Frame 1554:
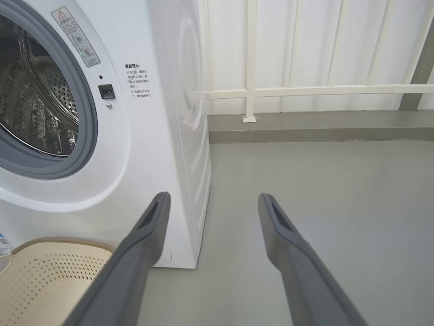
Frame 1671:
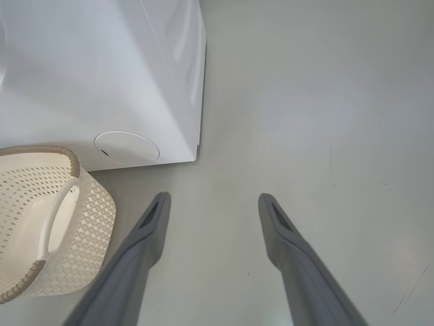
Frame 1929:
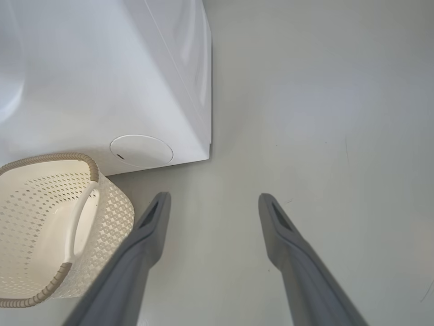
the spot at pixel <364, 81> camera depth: 41.2 centimetres
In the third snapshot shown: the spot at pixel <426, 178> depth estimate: 31.6 centimetres
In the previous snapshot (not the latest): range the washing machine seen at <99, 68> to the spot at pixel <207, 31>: 48.5 centimetres
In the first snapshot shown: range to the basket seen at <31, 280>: 50.7 centimetres
